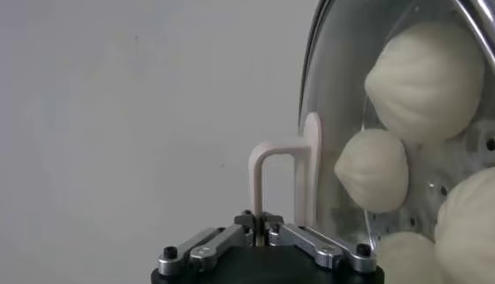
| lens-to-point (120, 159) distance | 0.538 m |
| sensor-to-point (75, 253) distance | 0.577 m |
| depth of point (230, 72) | 0.508 m |
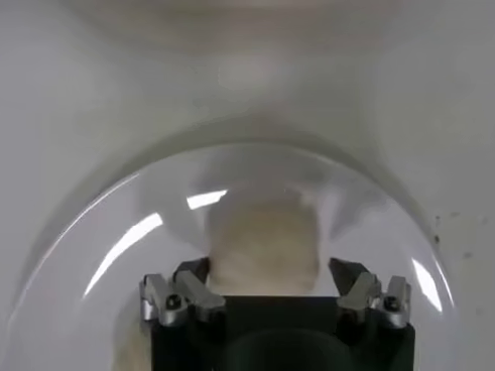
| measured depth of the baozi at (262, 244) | 0.237 m |
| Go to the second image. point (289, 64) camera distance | 0.252 m |
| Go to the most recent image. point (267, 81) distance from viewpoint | 0.250 m |
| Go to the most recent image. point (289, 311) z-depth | 0.157 m |
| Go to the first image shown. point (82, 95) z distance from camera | 0.508 m |
